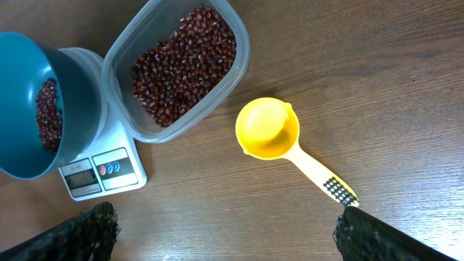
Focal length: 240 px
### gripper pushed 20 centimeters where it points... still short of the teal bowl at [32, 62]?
Yep.

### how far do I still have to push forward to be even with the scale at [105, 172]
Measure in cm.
Moving straight along its axis, the tool tip reaches the level of the scale at [105, 172] after 21.2 centimeters.

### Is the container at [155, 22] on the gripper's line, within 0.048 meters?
Nope.

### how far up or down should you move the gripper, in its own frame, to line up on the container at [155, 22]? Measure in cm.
The up/down move of the end effector in its own frame that lines it up with the container at [155, 22] is 7.2 centimeters up.

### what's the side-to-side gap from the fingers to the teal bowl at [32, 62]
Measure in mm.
I need to move sideways to line up with the teal bowl at [32, 62], and the move is 264 millimeters to the left.

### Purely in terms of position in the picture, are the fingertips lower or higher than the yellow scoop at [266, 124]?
In the picture, the fingertips appear lower than the yellow scoop at [266, 124].

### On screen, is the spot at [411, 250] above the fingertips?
Nope.

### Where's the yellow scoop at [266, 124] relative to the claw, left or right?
To center on the yellow scoop at [266, 124], the arm must translate right.

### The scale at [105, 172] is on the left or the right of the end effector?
The scale at [105, 172] is positioned to the gripper's left.

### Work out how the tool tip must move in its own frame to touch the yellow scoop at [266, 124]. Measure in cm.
The TCP reaches the yellow scoop at [266, 124] after a tool-frame translation of 3.8 centimeters to the right, 2.8 centimeters down and 16.1 centimeters forward.

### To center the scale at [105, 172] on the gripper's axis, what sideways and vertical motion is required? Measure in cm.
The sideways and vertical offset from the gripper's axis to the scale at [105, 172] is 18.3 centimeters to the left and 12.7 centimeters down.

